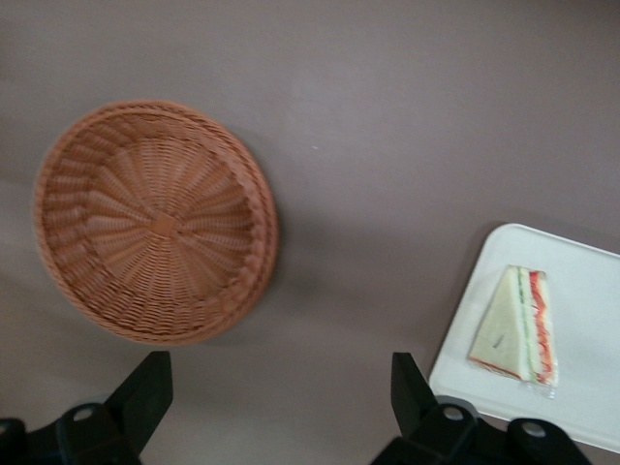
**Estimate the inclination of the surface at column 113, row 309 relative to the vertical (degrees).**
35

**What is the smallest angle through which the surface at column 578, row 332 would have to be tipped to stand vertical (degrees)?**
89

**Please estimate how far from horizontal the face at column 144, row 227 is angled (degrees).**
1

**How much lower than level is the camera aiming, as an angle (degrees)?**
79

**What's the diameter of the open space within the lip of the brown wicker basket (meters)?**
0.27

